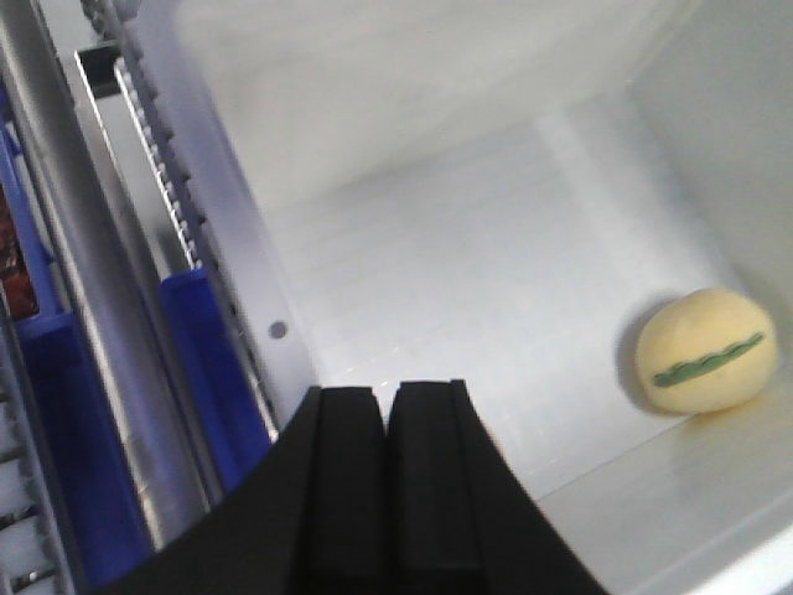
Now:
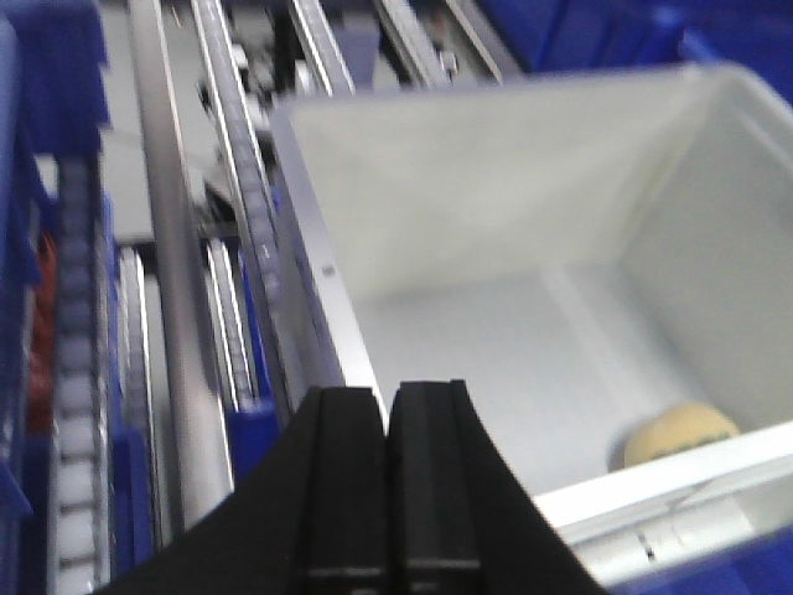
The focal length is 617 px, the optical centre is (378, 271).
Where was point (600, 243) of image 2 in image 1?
[610, 74]
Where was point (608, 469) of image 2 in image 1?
[618, 365]
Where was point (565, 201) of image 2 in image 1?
[575, 39]
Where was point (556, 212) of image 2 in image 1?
[562, 54]
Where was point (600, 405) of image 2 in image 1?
[607, 288]
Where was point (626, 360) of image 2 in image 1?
[637, 224]
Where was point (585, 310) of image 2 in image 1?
[589, 165]
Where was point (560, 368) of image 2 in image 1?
[562, 248]
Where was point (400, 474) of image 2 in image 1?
on the gripper
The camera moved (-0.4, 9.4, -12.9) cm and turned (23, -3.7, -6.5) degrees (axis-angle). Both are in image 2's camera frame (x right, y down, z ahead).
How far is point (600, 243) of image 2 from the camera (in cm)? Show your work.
Match in image 1: (610, 74)
Lens distortion: small
Without the rotation = (610, 74) rotated by (-23, 3.7, 6.5) degrees = (654, 355)
Parallax in y = 355 - 243 = 112 px
Pixels from centre = 355 - 271 = 84 px
Depth = (focal length * move down - pixels from centre * move ahead) / parallax = (617 * 9.4 - 84 * (-12.9)) / 112 = (5799.8 - (-1083.6)) / 112 = 6883.4 / 112 = 61.5 cm
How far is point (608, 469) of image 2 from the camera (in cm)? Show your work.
Match in image 1: (618, 365)
Lens distortion: small
Without the rotation = (618, 365) rotated by (-23, 3.7, 6.5) degrees = (682, 697)
Parallax in y = 697 - 469 = 228 px
Pixels from centre = 697 - 271 = 426 px
Depth = (focal length * move down - pixels from centre * move ahead) / parallax = (617 * 9.4 - 426 * (-12.9)) / 228 = (5799.8 - (-5495.4)) / 228 = 11295.2 / 228 = 49.5 cm
